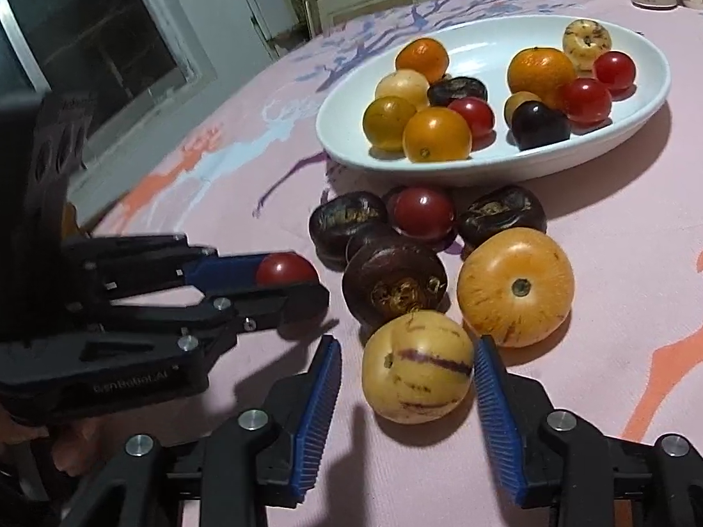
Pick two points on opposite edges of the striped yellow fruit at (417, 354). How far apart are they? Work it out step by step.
Physical size ≈ 3.7 cm
Edges: (417, 309), (417, 424)
Apparent size = 424 - 309 = 115 px
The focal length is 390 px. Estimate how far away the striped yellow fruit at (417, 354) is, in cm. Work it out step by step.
Depth = focal length * physical size / apparent size = 390 * 3.7 / 115 = 12.5 cm
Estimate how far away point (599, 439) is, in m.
0.069
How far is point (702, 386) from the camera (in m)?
0.102
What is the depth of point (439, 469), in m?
0.118
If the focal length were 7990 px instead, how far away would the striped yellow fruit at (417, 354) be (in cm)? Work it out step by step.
Depth = focal length * physical size / apparent size = 7990 * 3.7 / 115 = 257.1 cm
